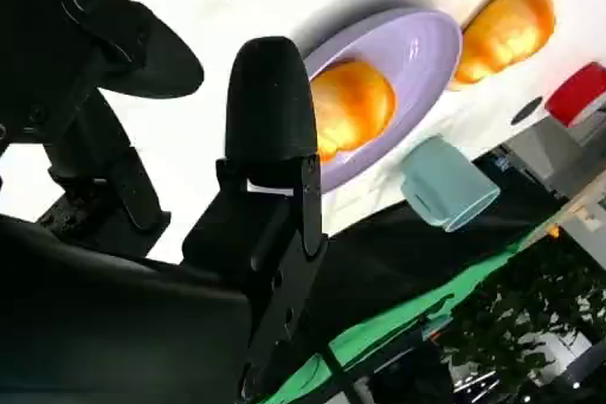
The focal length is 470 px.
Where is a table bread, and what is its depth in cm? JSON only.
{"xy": [508, 30], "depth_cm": 36.8}
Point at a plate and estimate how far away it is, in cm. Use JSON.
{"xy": [429, 47], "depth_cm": 35.6}
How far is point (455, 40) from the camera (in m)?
0.340
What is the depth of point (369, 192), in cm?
58.4
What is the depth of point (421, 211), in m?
0.538
